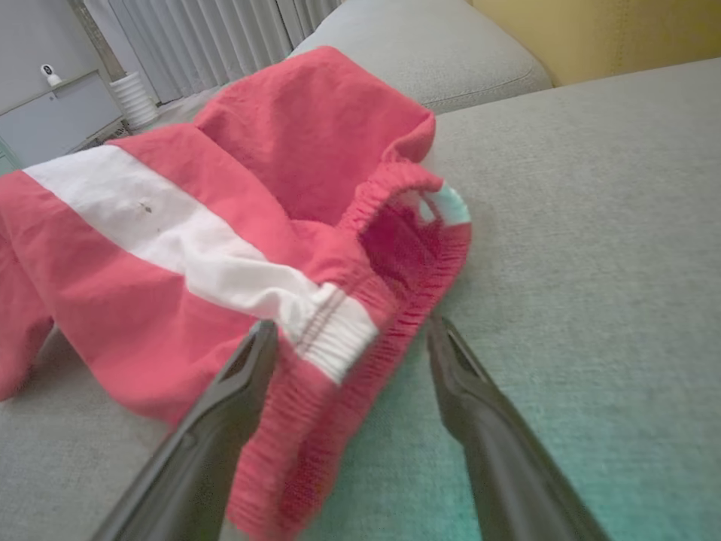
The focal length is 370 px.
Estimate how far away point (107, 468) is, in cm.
15.2
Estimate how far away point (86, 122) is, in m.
2.433
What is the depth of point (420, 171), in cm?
13.9
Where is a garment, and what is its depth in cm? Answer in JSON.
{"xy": [263, 212], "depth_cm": 14.8}
